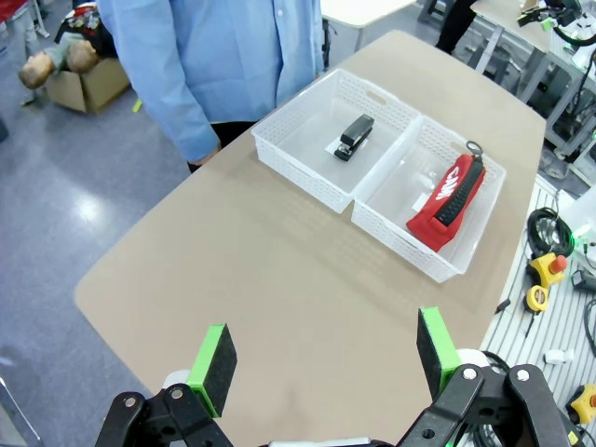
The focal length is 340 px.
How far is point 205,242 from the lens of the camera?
54.4 cm

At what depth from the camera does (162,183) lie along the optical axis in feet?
5.51

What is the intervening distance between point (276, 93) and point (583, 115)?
2411mm

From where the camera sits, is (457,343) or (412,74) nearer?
(457,343)

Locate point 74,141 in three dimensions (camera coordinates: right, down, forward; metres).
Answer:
(-1.458, -0.567, 1.787)

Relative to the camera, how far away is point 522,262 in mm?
745

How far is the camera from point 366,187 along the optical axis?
0.55 metres

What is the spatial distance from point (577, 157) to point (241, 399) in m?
2.72

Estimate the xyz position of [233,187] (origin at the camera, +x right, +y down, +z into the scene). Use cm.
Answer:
(-12.2, -7.5, 60.2)

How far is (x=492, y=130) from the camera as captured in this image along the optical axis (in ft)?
2.55

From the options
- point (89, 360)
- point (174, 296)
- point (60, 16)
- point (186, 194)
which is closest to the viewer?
point (174, 296)

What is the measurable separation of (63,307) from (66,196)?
2.185 feet

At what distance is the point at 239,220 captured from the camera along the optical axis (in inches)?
22.49

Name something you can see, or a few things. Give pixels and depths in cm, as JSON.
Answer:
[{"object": "small black stapler", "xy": [355, 137], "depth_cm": 63.5}, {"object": "red pouch", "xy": [447, 197], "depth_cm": 52.5}]

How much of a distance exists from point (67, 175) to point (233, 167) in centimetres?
163.8

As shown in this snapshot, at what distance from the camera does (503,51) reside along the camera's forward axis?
1991 mm

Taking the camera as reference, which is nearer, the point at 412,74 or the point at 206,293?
the point at 206,293

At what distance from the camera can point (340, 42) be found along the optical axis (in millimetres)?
2419
